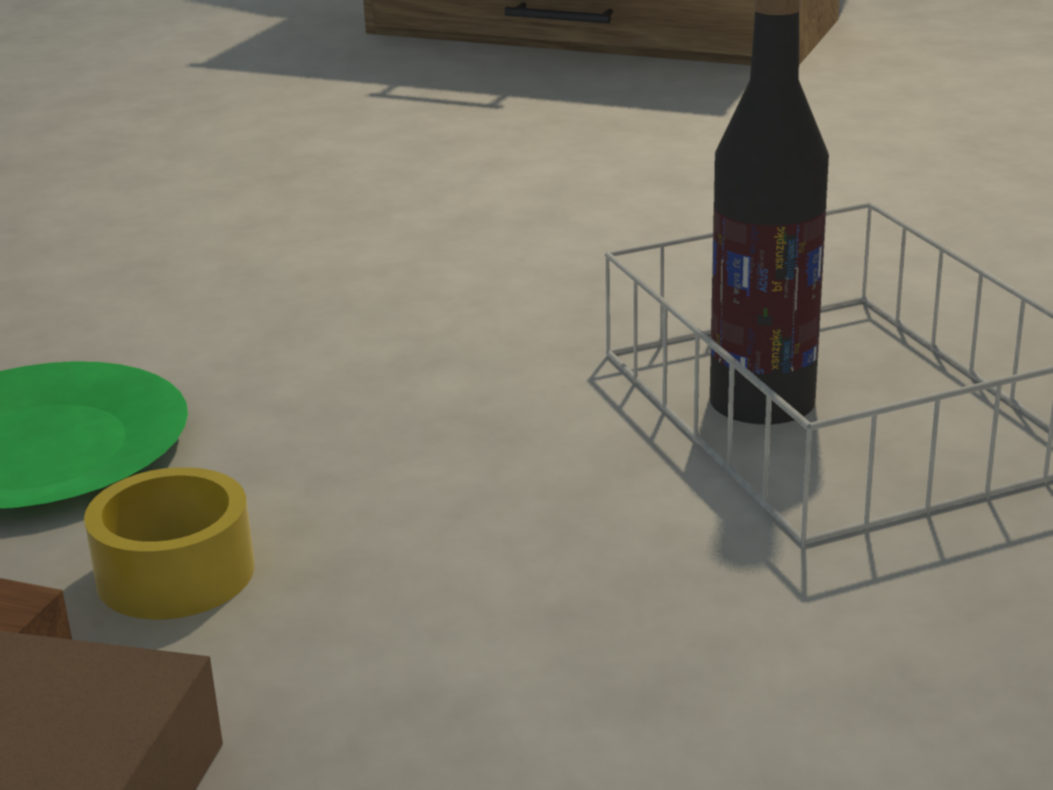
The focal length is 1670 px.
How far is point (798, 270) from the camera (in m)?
1.122
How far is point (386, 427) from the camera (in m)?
1.187
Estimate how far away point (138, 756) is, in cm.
78.8
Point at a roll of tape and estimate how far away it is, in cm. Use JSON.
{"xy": [175, 563], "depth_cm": 97.1}
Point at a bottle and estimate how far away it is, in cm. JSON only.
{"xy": [769, 231], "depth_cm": 110.5}
